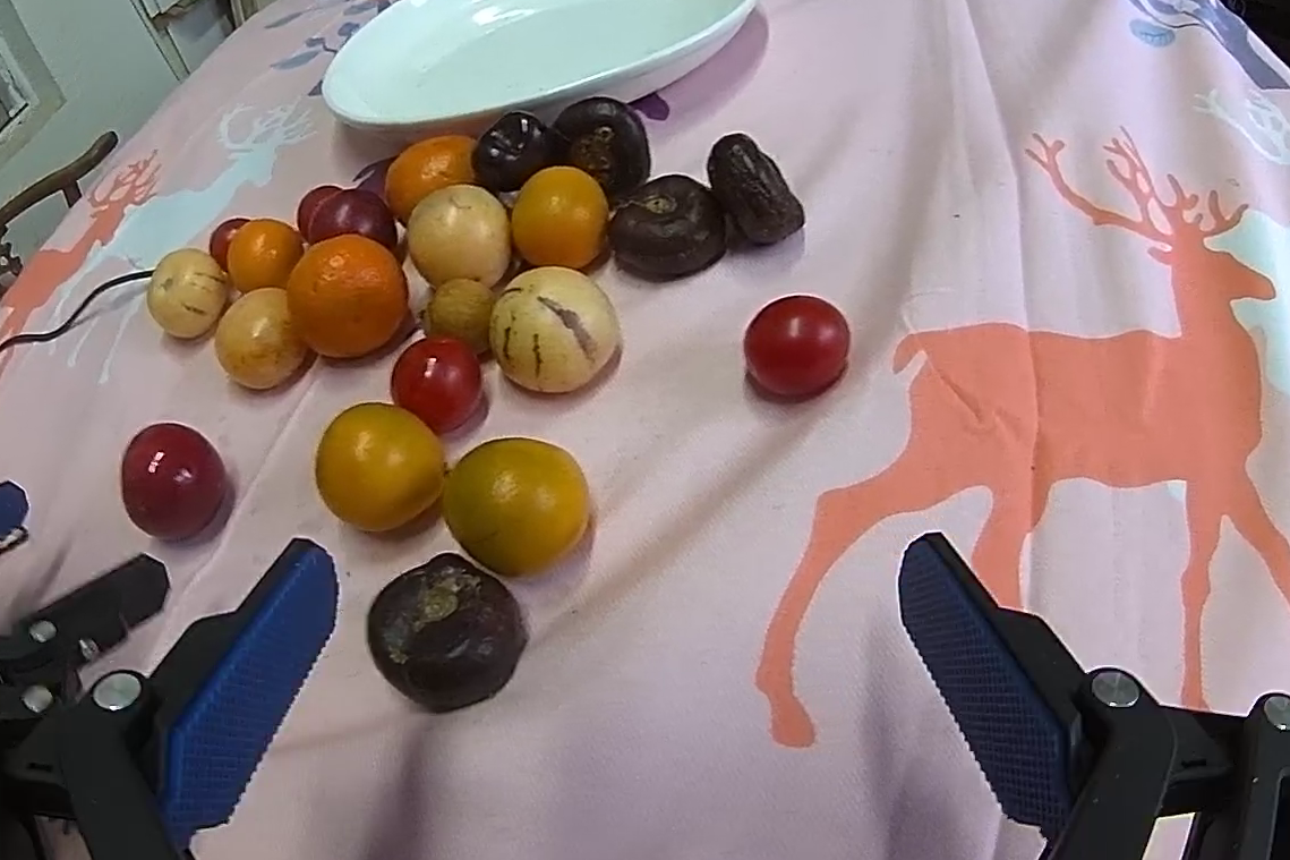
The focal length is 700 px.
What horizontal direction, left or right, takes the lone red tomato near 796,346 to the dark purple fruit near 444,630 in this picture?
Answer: left
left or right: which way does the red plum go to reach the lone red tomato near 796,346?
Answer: right
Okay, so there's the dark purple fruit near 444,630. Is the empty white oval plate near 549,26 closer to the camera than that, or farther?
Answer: farther
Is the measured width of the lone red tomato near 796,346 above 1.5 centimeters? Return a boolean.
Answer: true
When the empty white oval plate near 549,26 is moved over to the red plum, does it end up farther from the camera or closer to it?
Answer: closer
